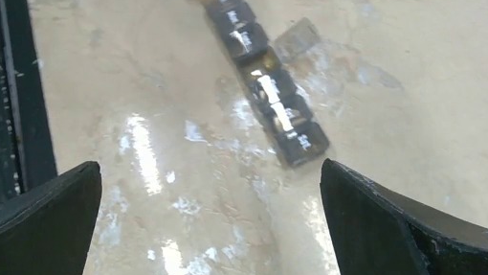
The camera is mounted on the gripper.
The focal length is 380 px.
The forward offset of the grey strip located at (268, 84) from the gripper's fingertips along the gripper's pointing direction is 16.6 cm.
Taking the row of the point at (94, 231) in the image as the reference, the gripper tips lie above it.
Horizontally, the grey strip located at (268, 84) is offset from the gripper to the right.
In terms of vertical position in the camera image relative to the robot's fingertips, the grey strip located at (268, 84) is further up.
